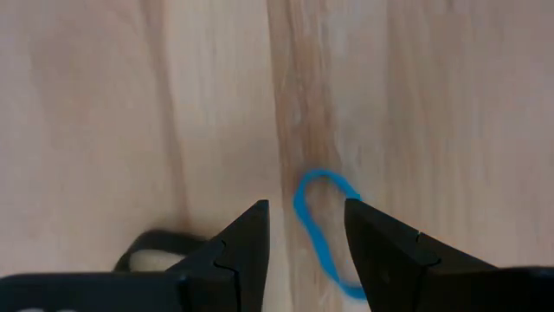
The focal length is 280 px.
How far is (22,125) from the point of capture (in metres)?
0.12

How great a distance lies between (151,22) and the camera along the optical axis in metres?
0.11

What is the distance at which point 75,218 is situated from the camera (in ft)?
0.41

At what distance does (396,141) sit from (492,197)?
2.26 inches

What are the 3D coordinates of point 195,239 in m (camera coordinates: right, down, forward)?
(-0.039, 0.037, 0.130)

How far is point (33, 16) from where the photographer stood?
4.35 inches

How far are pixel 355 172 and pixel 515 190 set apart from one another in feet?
0.27

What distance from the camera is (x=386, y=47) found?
0.393 ft

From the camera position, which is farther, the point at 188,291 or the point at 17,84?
the point at 17,84

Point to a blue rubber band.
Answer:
[319, 227]

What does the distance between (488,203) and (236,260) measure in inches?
5.28

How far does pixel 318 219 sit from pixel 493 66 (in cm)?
10.5

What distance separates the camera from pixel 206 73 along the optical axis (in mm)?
118

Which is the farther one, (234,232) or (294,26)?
(294,26)

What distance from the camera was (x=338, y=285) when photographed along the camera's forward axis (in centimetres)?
14.0

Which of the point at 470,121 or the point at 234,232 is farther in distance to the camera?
the point at 470,121

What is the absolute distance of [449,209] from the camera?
13.5 cm

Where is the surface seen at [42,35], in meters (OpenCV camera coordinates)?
(-0.095, -0.050, 0.112)
